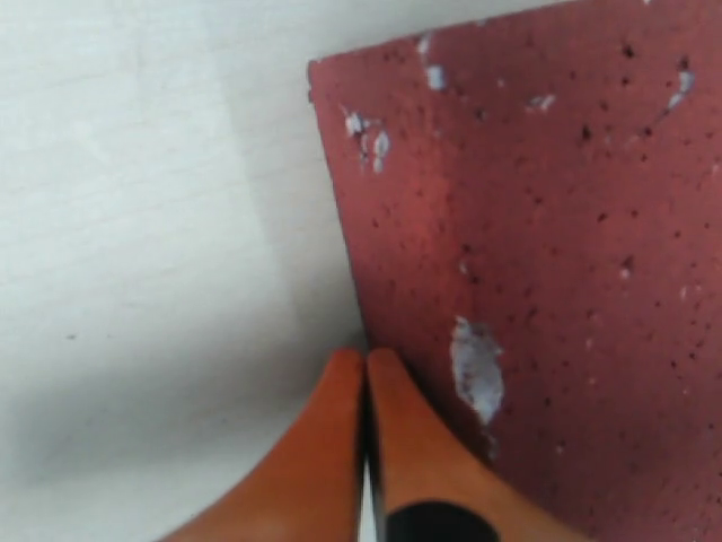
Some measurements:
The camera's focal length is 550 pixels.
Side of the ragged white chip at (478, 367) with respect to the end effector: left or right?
right
